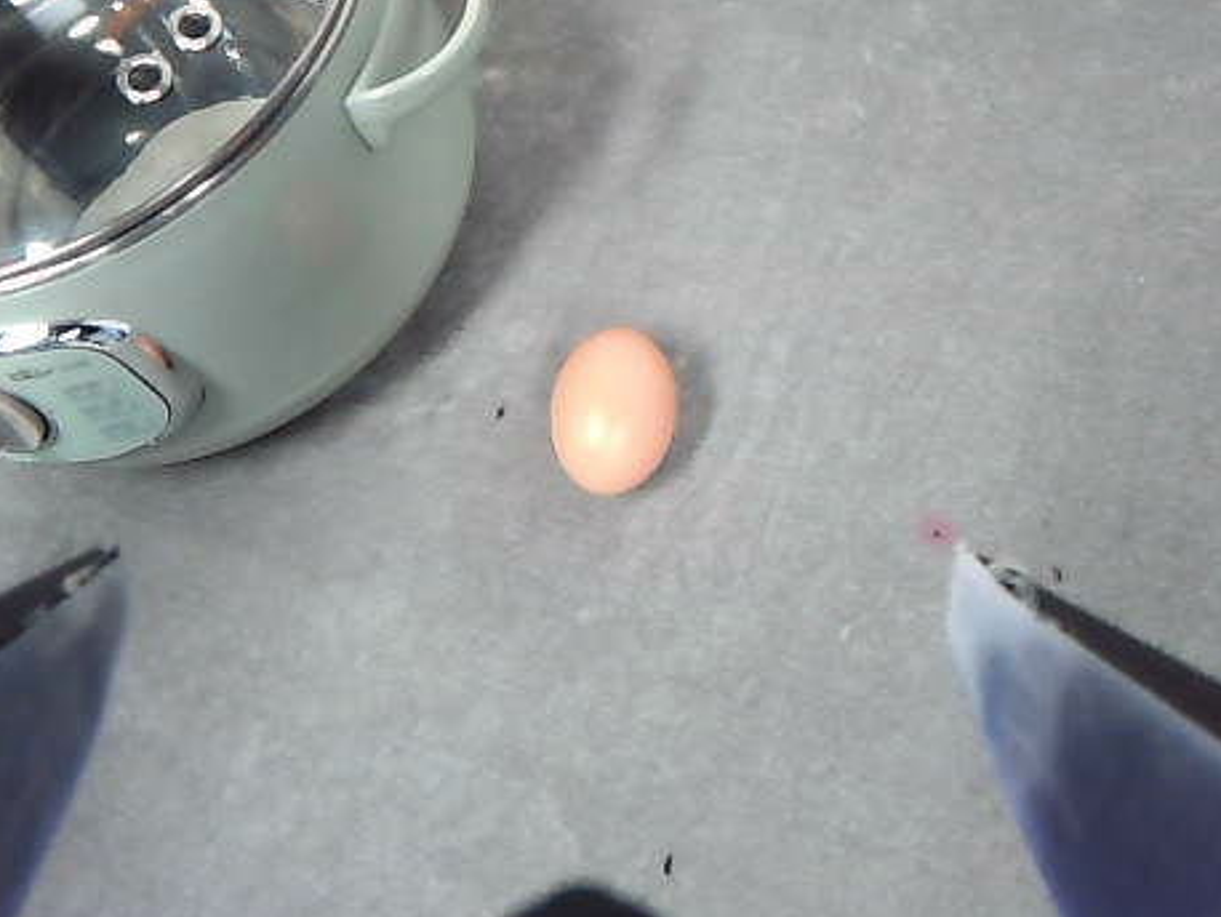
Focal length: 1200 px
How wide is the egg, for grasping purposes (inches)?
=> 1.7
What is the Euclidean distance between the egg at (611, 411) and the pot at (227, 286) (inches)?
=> 5.0
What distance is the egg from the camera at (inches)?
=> 15.4
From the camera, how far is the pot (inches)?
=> 14.5
